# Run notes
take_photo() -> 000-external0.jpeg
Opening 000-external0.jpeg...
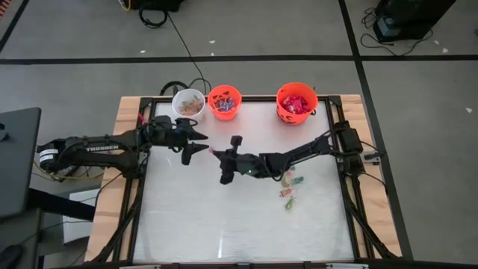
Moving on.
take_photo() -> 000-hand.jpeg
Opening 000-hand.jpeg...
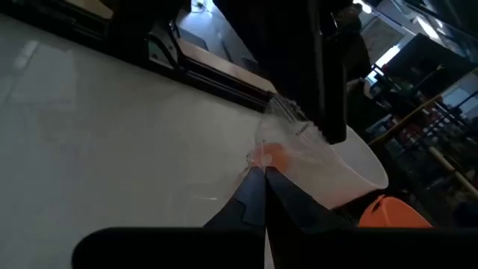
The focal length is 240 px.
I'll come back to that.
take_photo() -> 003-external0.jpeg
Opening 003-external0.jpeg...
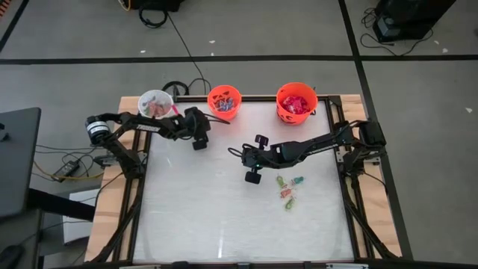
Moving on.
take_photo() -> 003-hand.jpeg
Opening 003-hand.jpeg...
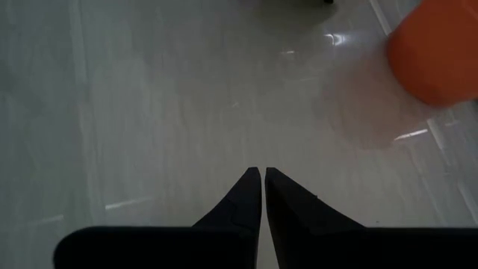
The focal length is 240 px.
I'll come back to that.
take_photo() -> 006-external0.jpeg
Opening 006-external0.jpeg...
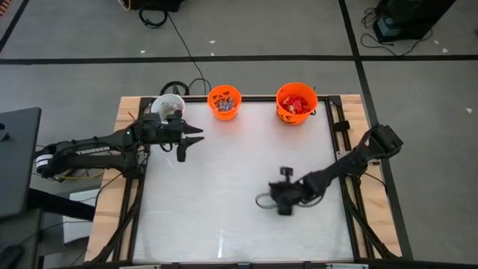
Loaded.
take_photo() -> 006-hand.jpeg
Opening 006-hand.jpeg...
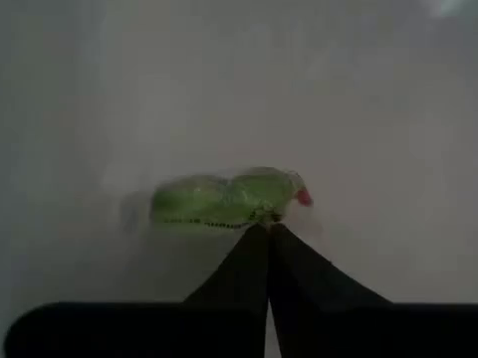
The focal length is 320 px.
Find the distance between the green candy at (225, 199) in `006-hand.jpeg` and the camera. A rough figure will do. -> 12 centimetres
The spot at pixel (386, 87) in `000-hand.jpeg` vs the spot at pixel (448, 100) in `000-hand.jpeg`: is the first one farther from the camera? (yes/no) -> No
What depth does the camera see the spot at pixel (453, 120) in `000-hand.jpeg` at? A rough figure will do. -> 322 centimetres
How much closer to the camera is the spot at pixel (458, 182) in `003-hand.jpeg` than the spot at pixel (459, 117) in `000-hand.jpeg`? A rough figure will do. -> 293 centimetres
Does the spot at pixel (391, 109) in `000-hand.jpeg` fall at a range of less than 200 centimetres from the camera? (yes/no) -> No
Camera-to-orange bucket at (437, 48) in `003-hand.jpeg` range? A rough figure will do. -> 22 centimetres
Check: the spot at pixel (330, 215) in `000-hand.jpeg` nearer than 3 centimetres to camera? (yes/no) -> No
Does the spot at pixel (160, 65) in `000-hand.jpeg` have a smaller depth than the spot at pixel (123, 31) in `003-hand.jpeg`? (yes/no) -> No
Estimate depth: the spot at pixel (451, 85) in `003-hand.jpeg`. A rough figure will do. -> 23 centimetres
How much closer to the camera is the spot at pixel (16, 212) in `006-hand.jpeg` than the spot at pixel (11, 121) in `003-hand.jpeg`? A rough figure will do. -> 6 centimetres
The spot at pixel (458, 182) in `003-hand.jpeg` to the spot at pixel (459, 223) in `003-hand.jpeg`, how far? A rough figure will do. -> 4 centimetres
